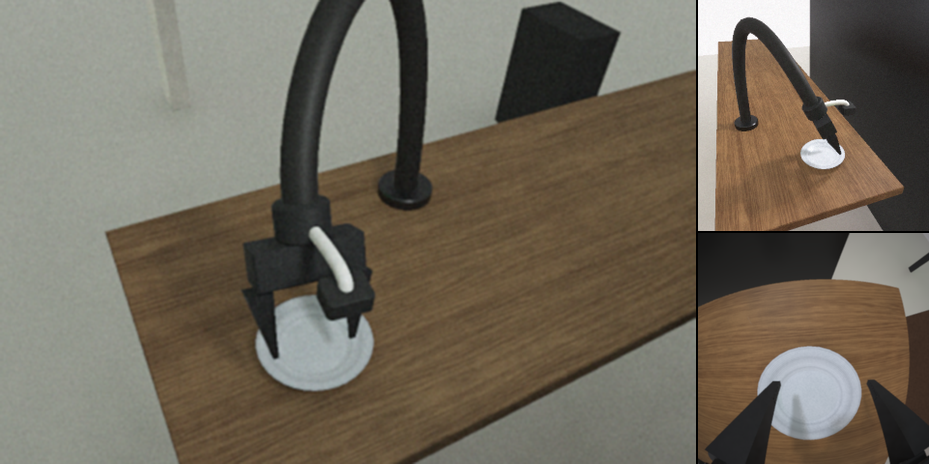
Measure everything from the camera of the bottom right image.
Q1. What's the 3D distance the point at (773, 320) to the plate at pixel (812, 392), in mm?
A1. About 115 millimeters apart.

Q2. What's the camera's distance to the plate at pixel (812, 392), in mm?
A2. I'd say 154 millimeters.

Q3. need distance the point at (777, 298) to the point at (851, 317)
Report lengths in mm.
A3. I get 112 millimeters.

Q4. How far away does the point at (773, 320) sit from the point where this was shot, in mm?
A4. 154 millimeters.

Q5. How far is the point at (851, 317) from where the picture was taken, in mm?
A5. That's 161 millimeters.

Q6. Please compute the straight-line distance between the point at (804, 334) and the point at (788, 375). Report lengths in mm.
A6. That's roughly 59 millimeters.

